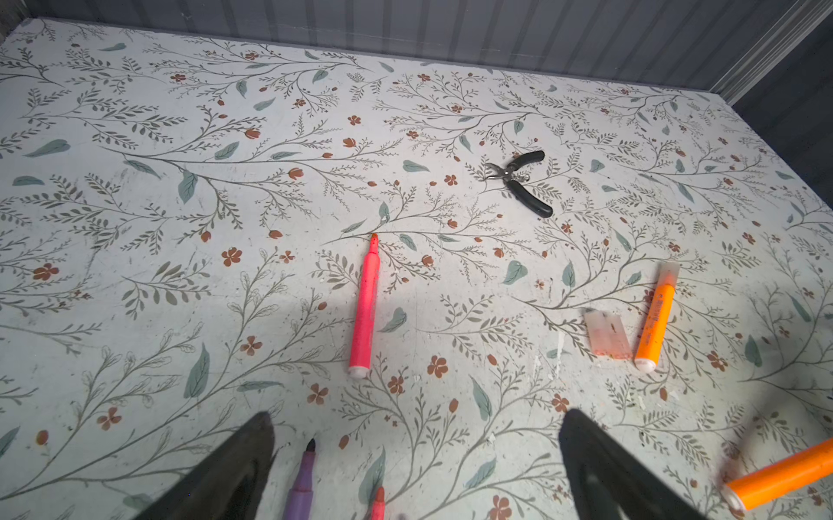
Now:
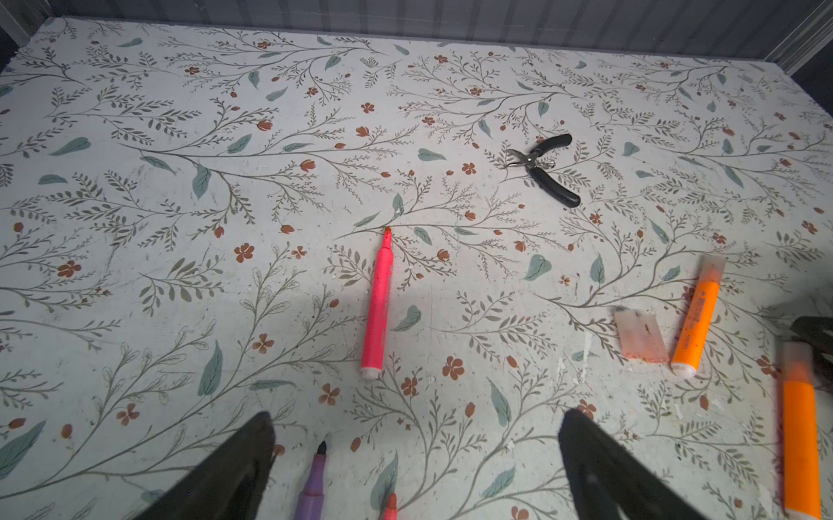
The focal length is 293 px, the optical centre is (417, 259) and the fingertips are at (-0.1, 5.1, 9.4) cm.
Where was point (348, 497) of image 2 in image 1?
[336, 492]
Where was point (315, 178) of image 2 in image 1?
[303, 186]
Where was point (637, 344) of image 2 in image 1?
[604, 342]
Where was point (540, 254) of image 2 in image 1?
[517, 260]
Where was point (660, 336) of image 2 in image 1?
[625, 335]
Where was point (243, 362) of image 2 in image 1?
[230, 364]
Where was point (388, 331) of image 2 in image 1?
[375, 333]
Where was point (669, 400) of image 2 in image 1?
[633, 392]
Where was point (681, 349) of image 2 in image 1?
[643, 346]
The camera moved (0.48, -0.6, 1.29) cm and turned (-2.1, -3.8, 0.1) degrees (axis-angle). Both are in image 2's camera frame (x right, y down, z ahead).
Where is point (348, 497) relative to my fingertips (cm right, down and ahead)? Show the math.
Match in image 1: (336, 492)
Lens distortion: small
Without the rotation = (336, 492) rotated by (2.1, 3.8, -0.1) degrees = (359, 472)
Parallax in y = 472 - 497 = -25 px
Pixels from centre = 472 - 259 = 213 px
Depth = (focal length * move down - pixels from centre * move ahead) / parallax = (293 * (-0.6) - 213 * 1.29) / (-25) = (-175.8 - 274.77) / (-25) = -450.57 / (-25) = 18.0 cm
Right of the camera ~ -4.3 cm
Down from the camera ~ 13.7 cm
From the fingertips = (right, down, depth) - fingertips = (-4.3, 13.7, 18.0) - (-0.1, 5.1, 9.4) = (-4.2, 8.6, 8.6) cm
Between the fingers? no
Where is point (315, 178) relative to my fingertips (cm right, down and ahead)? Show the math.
Match in image 1: (303, 186)
Lens distortion: small
Without the rotation = (303, 186) rotated by (2.1, 3.8, -0.1) degrees = (324, 177)
Parallax in x = 324 - 315 = 9 px, too small to triangulate
Depth ~ 29.6 cm
Right of the camera ~ -10.3 cm
Down from the camera ~ -7.7 cm
From the fingertips = (right, down, depth) - fingertips = (-10.3, -7.7, 29.6) - (-0.1, 5.1, 9.4) = (-10.2, -12.8, 20.2) cm
Between the fingers? no
